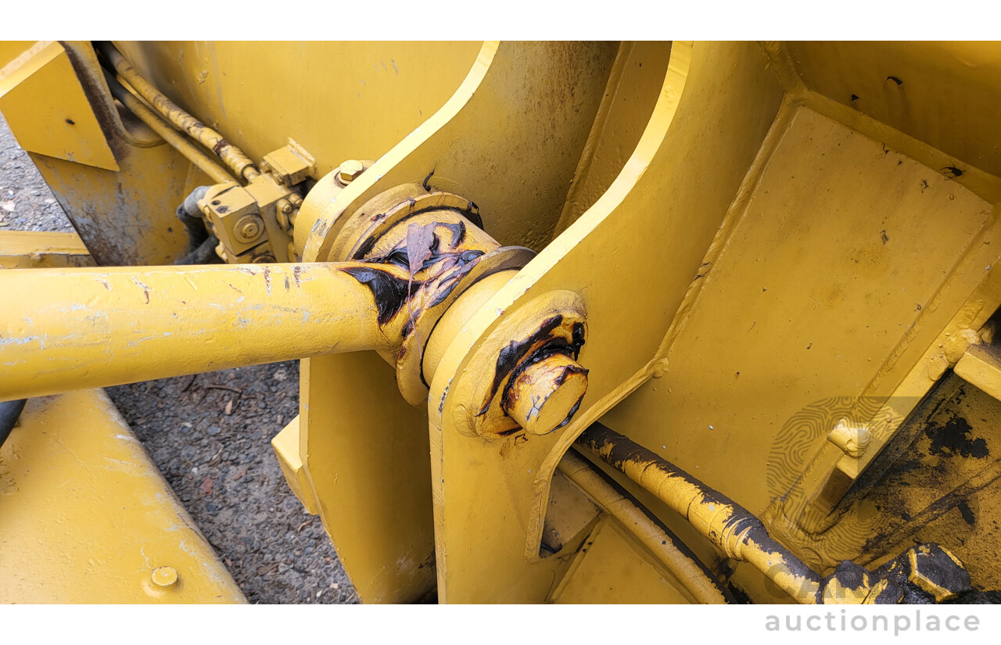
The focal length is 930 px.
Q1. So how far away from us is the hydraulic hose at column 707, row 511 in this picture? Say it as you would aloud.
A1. eighty-nine centimetres

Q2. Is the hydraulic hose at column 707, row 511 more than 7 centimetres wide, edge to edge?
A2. no

